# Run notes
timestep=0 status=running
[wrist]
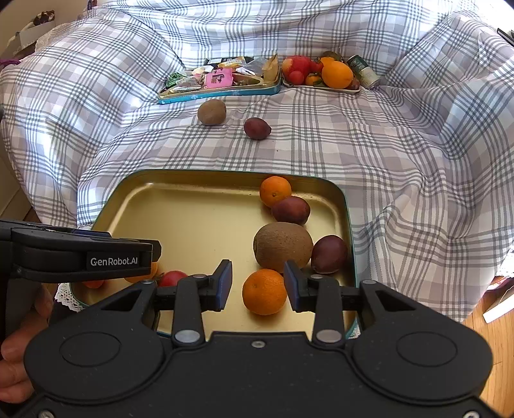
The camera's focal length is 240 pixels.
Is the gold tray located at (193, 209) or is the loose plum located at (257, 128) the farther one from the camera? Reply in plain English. The loose plum is deeper.
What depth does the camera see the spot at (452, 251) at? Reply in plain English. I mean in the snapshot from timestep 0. It's about 26.0 cm away.
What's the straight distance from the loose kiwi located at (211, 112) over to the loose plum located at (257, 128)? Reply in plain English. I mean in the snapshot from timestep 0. It comes to 10.5 cm.
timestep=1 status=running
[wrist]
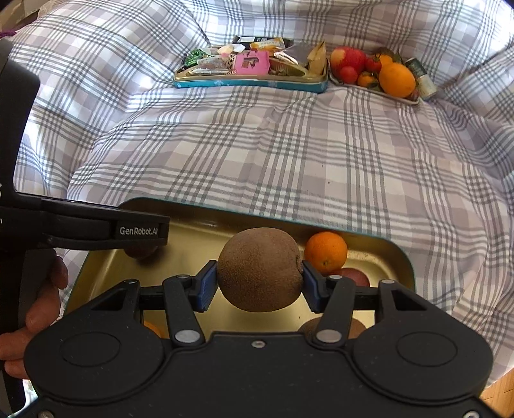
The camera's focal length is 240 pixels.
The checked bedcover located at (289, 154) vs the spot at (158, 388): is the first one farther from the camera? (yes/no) Yes
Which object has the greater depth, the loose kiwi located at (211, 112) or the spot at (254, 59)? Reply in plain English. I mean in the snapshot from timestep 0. The spot at (254, 59) lies farther out.
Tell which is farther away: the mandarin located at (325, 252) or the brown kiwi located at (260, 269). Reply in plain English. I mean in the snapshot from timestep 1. The farther one is the mandarin.
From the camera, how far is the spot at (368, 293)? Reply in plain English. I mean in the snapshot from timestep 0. It's roughly 7.9 cm from the lens.
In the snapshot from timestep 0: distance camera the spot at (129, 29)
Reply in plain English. Looks like 47.1 cm.
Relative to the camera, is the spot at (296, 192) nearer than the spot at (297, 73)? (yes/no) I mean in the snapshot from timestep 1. Yes
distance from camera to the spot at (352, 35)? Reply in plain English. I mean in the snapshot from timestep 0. 46.9 cm.
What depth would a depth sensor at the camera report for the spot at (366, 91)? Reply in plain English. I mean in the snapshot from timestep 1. I'd estimate 37.2 cm.
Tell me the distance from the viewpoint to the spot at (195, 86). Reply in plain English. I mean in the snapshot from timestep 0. Estimated at 47.6 cm.
